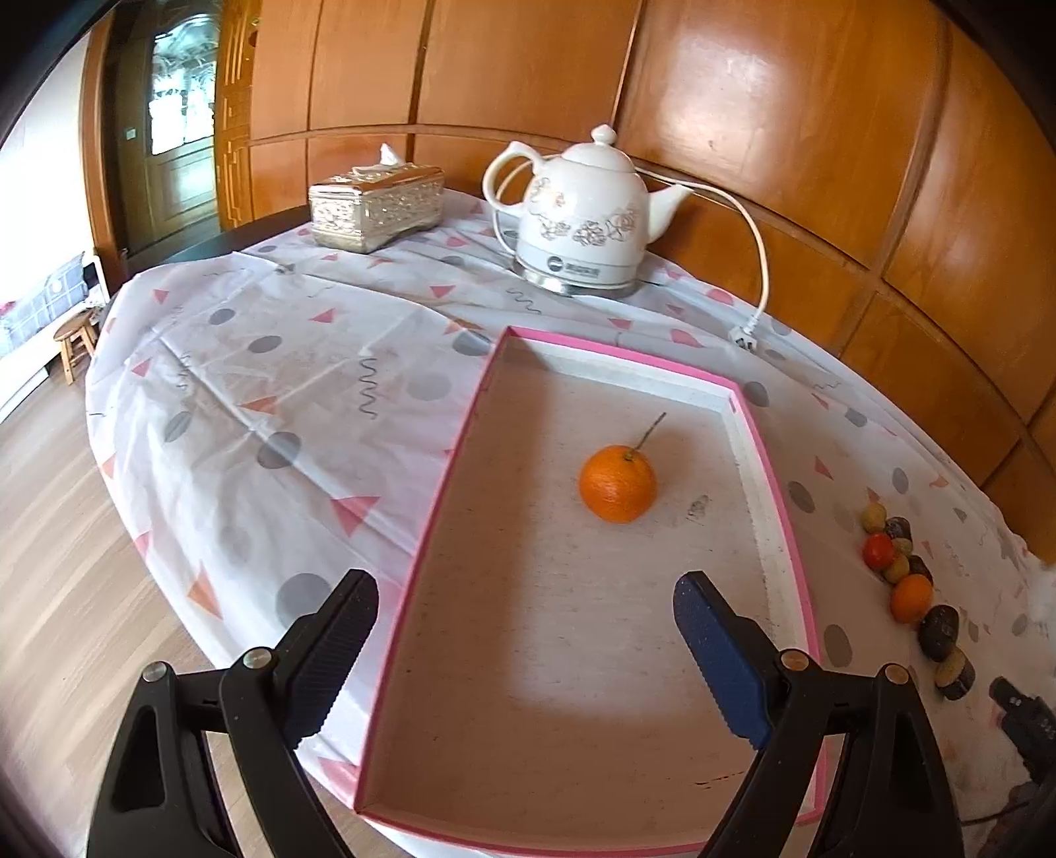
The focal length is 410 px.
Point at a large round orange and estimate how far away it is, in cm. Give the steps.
Position in the image: (618, 480)
Opposite edges: (595, 453), (640, 514)
Apparent size = √((640 − 595)² + (514 − 453)²) = 76 px
Physical size ≈ 3.8 cm
Distance from the camera = focal length × physical size / apparent size = 410 × 3.8 / 76 = 20.5 cm
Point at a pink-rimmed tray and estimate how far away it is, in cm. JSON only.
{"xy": [548, 713], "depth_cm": 14.1}
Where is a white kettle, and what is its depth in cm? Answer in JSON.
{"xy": [588, 212], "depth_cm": 34.8}
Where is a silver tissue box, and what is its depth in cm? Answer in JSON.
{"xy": [361, 210], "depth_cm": 39.5}
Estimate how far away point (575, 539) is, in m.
0.201
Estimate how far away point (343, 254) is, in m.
0.427
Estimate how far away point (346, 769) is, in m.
0.127
